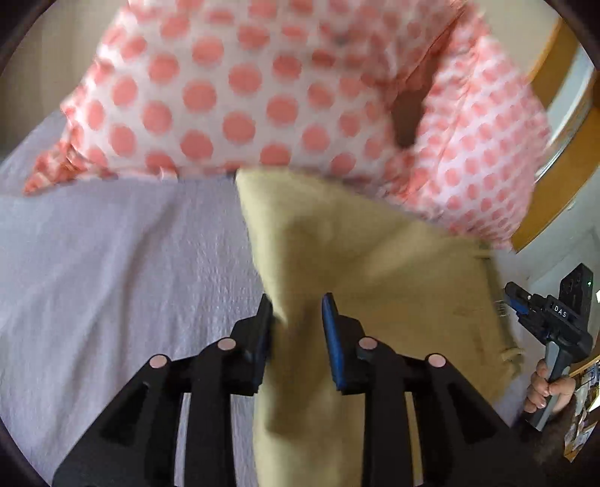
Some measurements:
What depth does the camera see point (114,324) at? Give it in millimeters. -> 102
Which has the larger depth value, point (290,79) or the lavender bed sheet at (124,270)? -> point (290,79)
How far away from the viewer does point (246,387) sit? Give it in millimeters. -> 66
